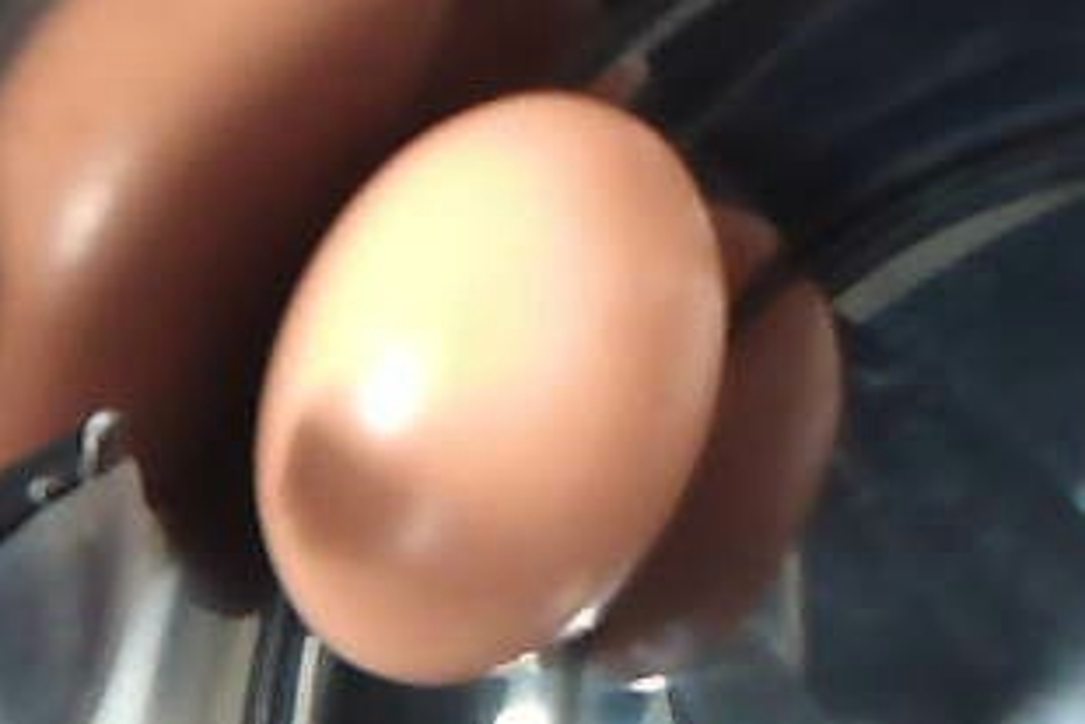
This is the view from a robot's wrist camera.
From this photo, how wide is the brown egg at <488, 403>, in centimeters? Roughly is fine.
Something like 4cm.
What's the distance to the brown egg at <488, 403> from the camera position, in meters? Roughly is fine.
It's 0.13m away.
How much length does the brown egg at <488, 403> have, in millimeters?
I'd put the brown egg at <488, 403> at 53mm.
